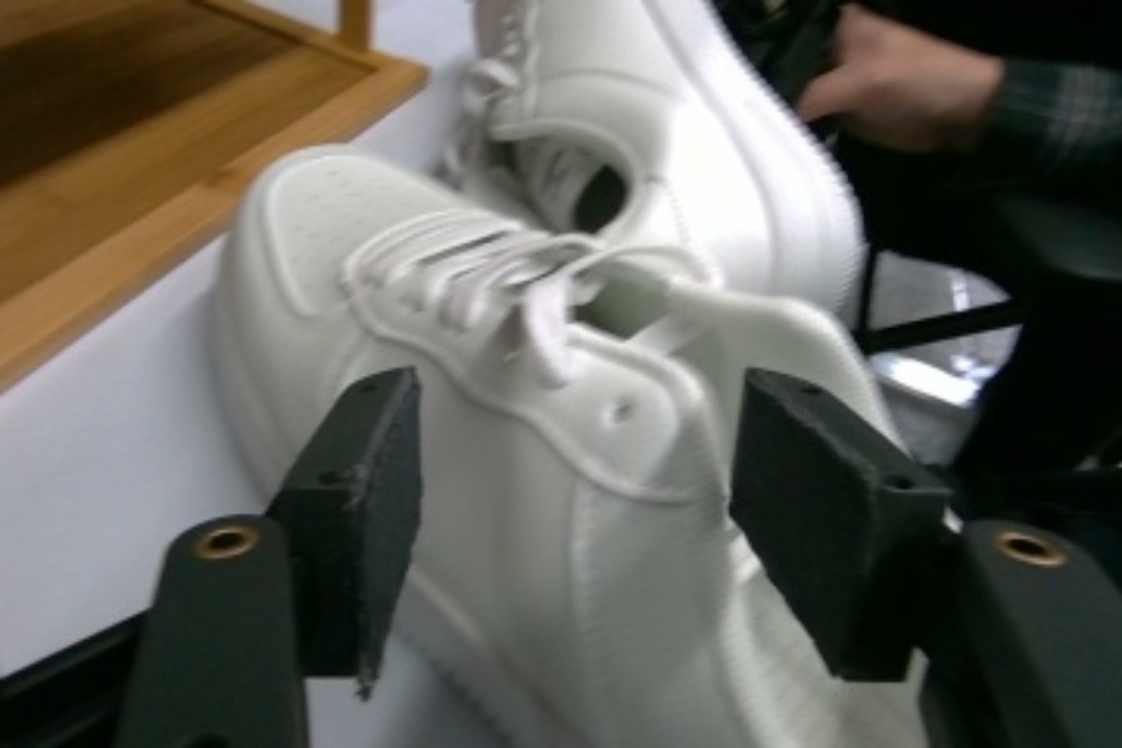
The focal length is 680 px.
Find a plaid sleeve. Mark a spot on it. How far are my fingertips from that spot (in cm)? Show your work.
Where the fingertips would meet: at (578, 419), depth ≈ 11.4 cm
Plaid sleeve: at (1079, 119), depth ≈ 37.5 cm
Ahead = object depth − fingertip depth = 37.5 − 11.4 = 26.1 cm
Right of the fingertips ≈ 30.3 cm
Down from the fingertips ≈ -15.0 cm
Total distance = √(ahead² + right² + down²) = √(26.1² + 30.3² + (-15.0)²) = 42.7 cm
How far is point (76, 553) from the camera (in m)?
0.180
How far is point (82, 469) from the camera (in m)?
0.195
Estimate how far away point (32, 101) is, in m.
0.299
